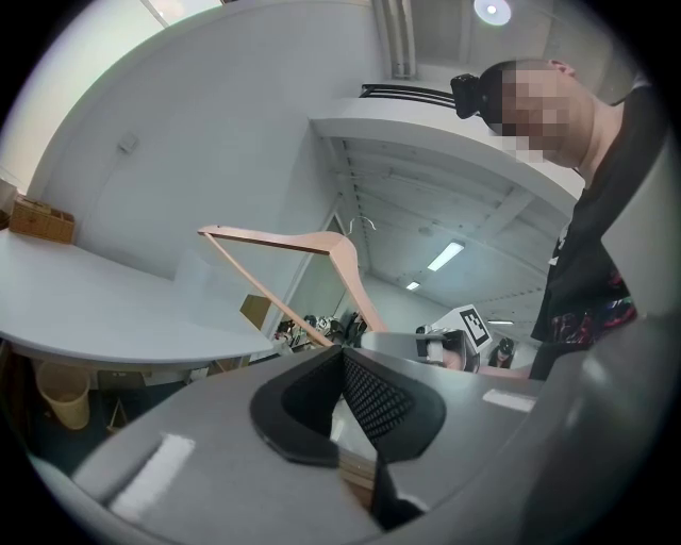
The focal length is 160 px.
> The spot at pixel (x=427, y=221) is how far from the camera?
237.8 centimeters.
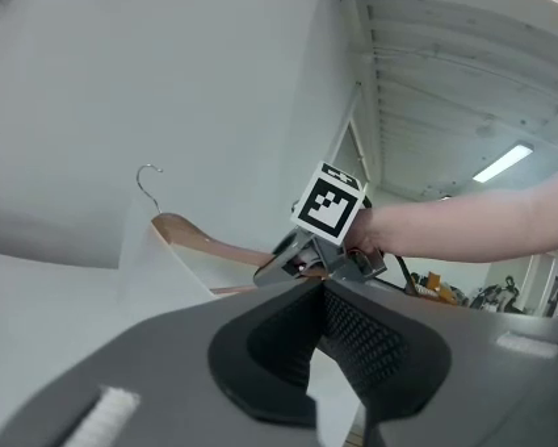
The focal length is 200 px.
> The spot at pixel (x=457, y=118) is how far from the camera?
153.8 centimeters.
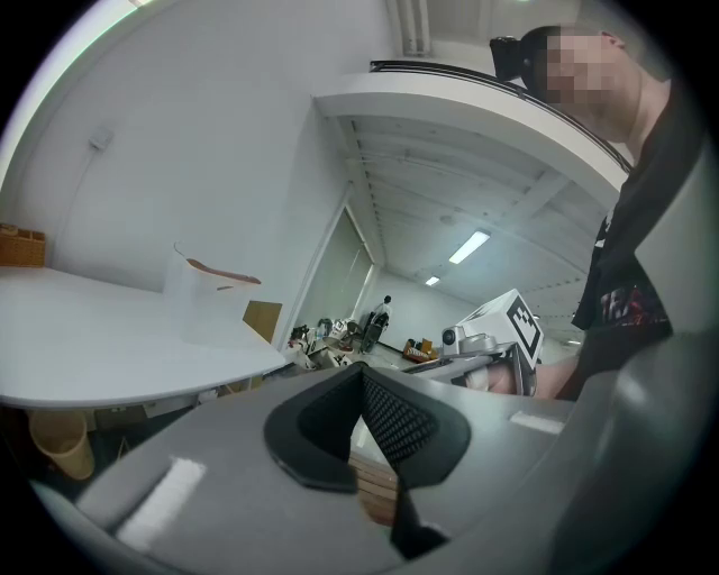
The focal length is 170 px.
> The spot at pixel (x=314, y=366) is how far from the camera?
220.5 centimeters.
